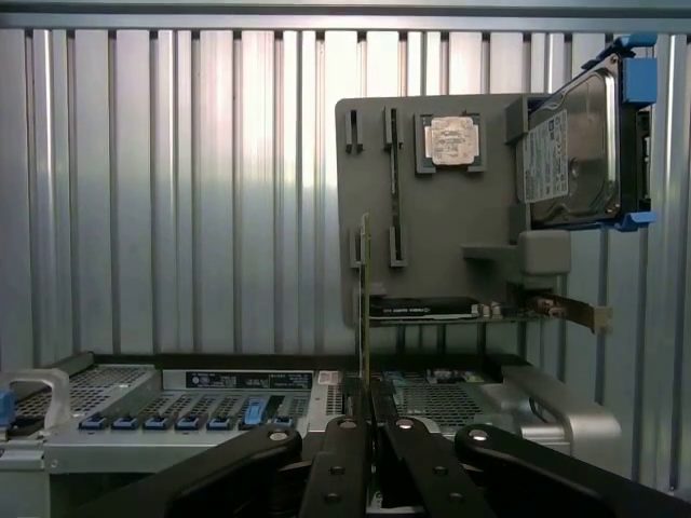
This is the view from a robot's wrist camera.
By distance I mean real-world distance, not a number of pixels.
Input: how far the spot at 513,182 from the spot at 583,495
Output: 36.1 cm
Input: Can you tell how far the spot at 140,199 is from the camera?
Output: 40.8 cm
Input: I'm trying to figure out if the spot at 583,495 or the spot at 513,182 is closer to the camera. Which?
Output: the spot at 583,495
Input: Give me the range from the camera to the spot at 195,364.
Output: 39.6 cm
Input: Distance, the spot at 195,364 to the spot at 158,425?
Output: 13.1 cm
